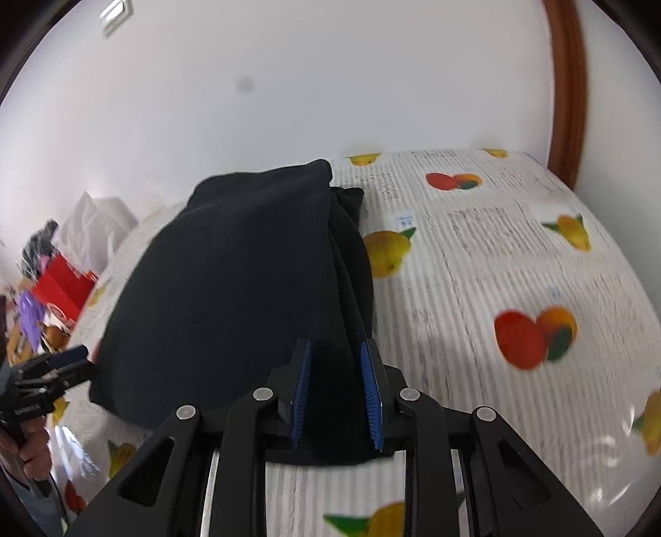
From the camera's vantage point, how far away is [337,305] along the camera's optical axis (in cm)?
13.1

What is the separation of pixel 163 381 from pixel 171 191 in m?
0.50

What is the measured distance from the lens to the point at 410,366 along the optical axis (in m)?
0.16

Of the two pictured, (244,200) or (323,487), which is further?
(244,200)

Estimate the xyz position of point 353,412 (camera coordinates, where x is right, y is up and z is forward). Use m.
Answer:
(0.008, -0.058, 0.101)

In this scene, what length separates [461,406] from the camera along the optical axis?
0.443 feet

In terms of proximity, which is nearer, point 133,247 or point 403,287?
point 403,287

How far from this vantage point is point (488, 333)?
16.3cm

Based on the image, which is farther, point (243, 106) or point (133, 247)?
point (133, 247)

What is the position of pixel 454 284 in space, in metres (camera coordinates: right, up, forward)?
(0.101, -0.002, 0.199)

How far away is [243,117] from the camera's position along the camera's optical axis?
0.36 meters

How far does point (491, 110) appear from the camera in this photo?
31.9 centimetres

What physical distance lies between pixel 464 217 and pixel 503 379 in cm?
18.1

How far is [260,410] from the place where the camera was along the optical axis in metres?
0.07

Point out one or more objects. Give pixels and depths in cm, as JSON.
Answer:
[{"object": "tablecloth", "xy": [516, 256], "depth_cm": 20.1}]

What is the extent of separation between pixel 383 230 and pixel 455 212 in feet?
0.30

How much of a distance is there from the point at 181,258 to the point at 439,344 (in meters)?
0.23

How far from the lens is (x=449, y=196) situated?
11.17 inches
